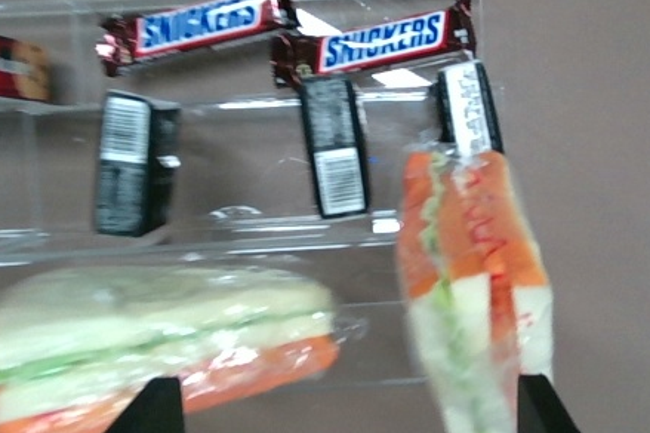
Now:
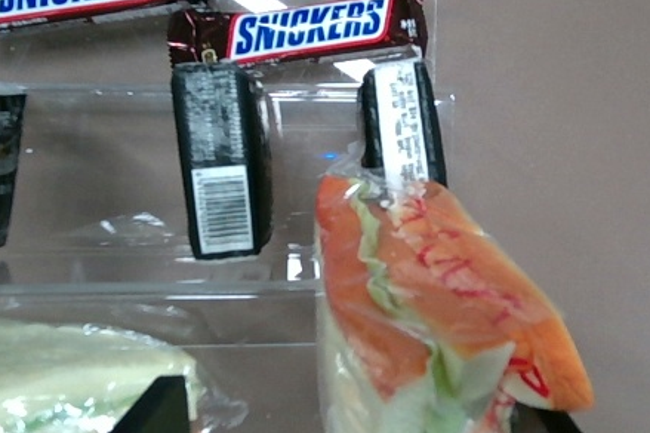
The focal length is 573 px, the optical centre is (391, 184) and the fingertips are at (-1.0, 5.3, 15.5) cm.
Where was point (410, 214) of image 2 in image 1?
[470, 180]
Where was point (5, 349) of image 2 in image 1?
[204, 280]
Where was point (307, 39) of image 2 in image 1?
[381, 51]
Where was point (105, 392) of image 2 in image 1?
[277, 307]
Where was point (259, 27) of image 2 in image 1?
[343, 44]
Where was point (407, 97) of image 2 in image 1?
[471, 89]
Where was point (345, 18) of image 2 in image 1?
[410, 32]
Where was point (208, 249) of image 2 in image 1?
[331, 211]
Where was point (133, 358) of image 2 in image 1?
[290, 286]
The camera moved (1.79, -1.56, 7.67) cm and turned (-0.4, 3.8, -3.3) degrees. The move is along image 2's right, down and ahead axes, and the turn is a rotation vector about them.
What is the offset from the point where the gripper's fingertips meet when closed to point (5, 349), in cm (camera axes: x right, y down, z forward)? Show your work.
In image 1: (204, 280)
Lens distortion: small
Corrected for the turn = (204, 280) rotated by (0.4, -3.8, 3.3) degrees = (156, 266)
Shift in x = 156 − 5 = 151 px
Pixels from centre = 156 − 391 = -235 px
Depth = (focal length × move right − pixels from centre × move ahead) / shift = (573 × 1.79 − (-235) × 7.67) / 151 = (1025.67 − (-1802.45)) / 151 = 2828.12 / 151 = 18.7 cm
Right of the camera ≈ -12.8 cm
Down from the camera ≈ 5.4 cm
From the fingertips = (right, down, depth) − fingertips = (-12.8, 5.4, 18.7) − (-1.0, 5.3, 15.5) = (-11.8, 0.1, 3.2) cm
Between the fingers? no
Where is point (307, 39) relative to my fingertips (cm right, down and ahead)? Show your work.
In image 1: (381, 51)
Lens distortion: small
Corrected for the turn = (381, 51) rotated by (0.4, -3.8, 3.3) degrees = (351, 45)
Shift in x = 351 − 307 = 44 px
Pixels from centre = 351 − 391 = -40 px
Depth = (focal length × move right − pixels from centre × move ahead) / shift = (573 × 1.79 − (-40) × 7.67) / 44 = (1025.67 − (-306.8)) / 44 = 1332.47 / 44 = 30.3 cm
Right of the camera = (x − centre x) × depth / focal length = (307 − 391) × 30.3 / 573 = -4.4 cm
Down from the camera = (y − centre y) × depth / focal length = (39 − 184) × 30.3 / 573 = -7.7 cm
From the fingertips = (right, down, depth) − fingertips = (-4.4, -7.7, 30.3) − (-1.0, 5.3, 15.5) = (-3.4, -13.0, 14.8) cm
Between the fingers? no
